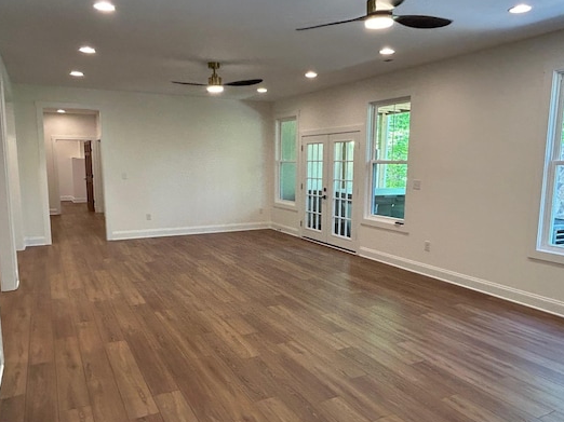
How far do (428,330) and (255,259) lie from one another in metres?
3.16

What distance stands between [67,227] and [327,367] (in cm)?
790

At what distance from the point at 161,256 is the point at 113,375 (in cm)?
371

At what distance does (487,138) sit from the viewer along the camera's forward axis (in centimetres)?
476

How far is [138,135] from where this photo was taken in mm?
7873

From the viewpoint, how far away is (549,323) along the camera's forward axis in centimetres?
392

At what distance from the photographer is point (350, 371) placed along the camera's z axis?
2981 mm

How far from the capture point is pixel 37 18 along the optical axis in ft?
12.5

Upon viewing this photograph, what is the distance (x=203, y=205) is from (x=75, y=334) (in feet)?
16.7

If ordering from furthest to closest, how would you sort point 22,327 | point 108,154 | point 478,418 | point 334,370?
1. point 108,154
2. point 22,327
3. point 334,370
4. point 478,418

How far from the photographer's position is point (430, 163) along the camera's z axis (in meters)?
5.49

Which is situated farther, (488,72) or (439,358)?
(488,72)

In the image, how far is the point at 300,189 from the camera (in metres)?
8.16

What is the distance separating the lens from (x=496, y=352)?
3.30 metres

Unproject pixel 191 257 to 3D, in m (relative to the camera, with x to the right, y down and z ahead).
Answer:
(-1.35, 0.70, 6.49)

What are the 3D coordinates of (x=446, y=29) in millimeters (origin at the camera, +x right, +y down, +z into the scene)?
(1521, -1672, 4077)

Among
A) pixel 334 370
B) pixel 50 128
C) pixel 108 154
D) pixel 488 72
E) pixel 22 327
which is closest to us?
pixel 334 370

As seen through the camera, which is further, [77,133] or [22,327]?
[77,133]

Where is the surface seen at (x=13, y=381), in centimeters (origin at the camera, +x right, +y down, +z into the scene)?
(-177, 112, 282)

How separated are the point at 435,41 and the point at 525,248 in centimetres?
229

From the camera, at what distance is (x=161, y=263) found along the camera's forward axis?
6080 millimetres

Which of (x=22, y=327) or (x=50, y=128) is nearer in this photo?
(x=22, y=327)

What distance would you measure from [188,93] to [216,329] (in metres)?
5.26
